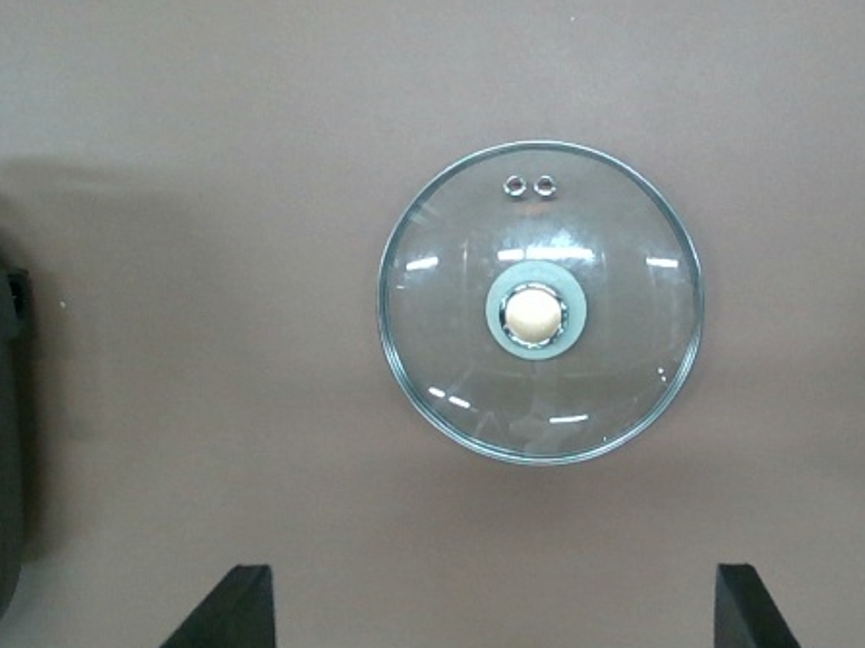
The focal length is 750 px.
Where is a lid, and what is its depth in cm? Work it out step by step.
Location: (540, 275)
Edge pixels: (380, 302), (703, 302)
Span in pixels = 703 − 380 = 323 px
True span ≈ 23.7 cm
Depth = focal length × true span / span in pixels = 750 × 23.7 / 323 = 55.0 cm
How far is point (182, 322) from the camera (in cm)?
56.4
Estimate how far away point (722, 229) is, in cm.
54.2
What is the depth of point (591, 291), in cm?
55.1
